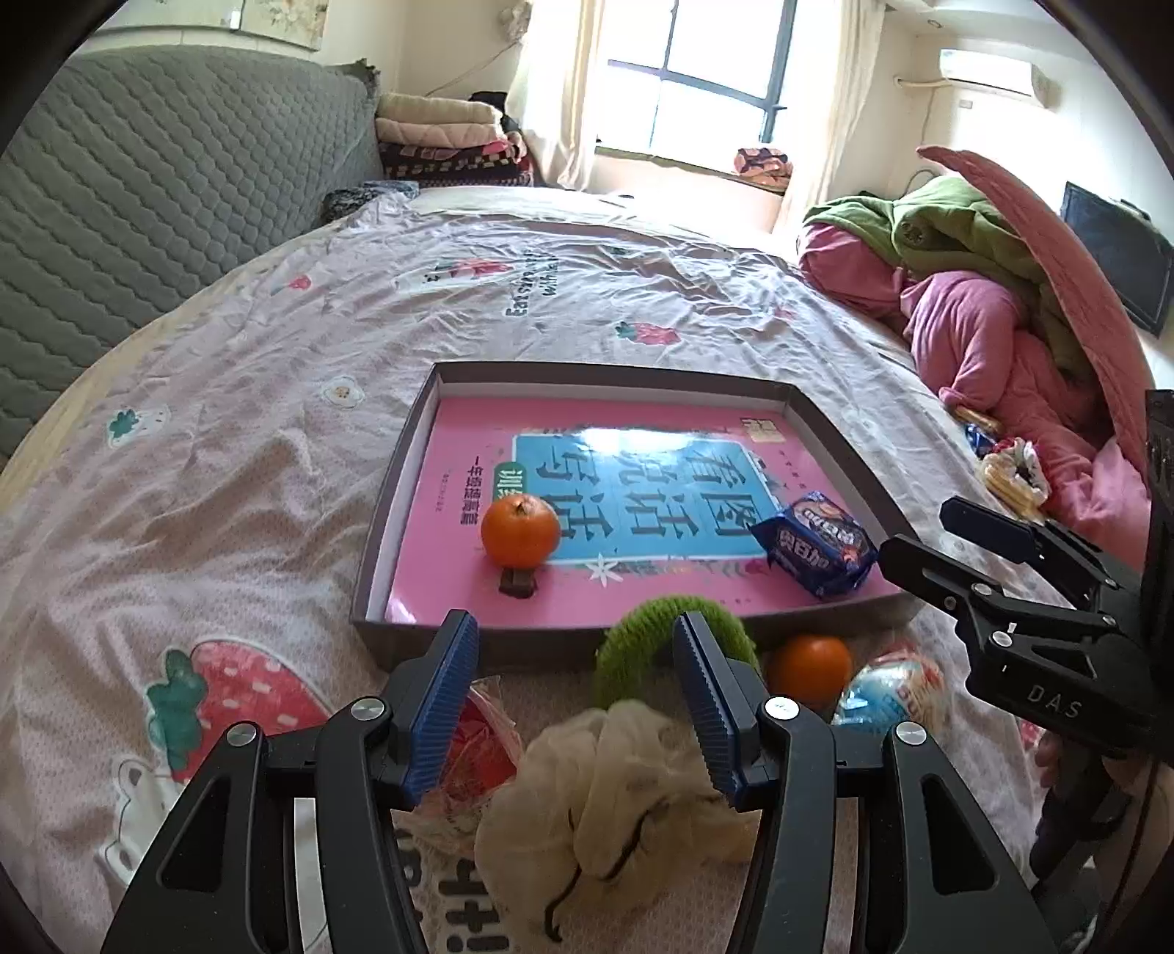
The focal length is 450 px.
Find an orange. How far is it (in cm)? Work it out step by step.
Pixel: (519, 530)
Edge pixels: (480, 531), (560, 531)
Span in the image = 560 - 480 = 80 px
Physical span: about 3.8 cm
Depth = focal length * physical span / span in the image = 450 * 3.8 / 80 = 21.4 cm
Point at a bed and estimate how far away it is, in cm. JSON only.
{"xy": [309, 382], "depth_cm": 31.2}
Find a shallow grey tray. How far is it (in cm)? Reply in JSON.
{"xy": [400, 485], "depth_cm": 23.6}
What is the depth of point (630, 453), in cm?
30.3
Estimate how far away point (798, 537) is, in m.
0.22
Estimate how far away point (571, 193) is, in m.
1.34
